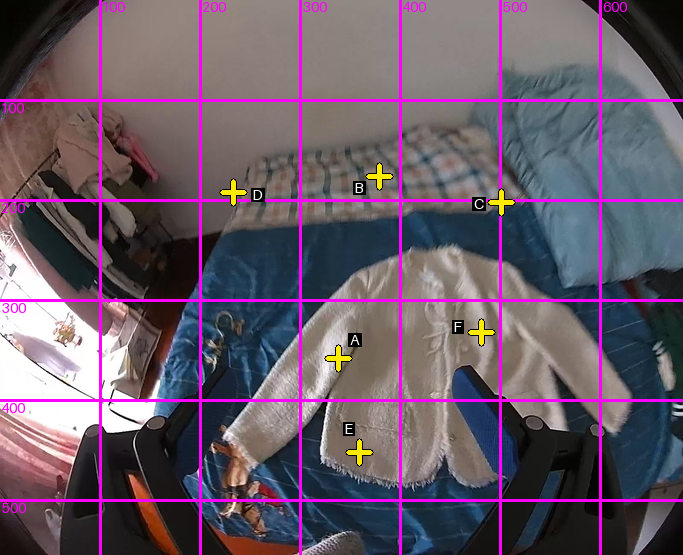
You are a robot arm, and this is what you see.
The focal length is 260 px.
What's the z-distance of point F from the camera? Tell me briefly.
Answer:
Roughly 0.529 meters from the viewpoint.
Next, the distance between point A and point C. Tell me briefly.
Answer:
Around 0.707 meters, point to point.
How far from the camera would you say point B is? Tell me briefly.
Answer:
It's 0.949 meters away.
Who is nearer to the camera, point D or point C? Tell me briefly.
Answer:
Point C, by the look of it.
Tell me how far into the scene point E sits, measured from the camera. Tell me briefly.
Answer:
Somewhere near 0.457 meters.
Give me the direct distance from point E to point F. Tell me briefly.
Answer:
I get 0.370 meters.
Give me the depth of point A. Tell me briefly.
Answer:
It's roughly 0.554 meters from the lens.
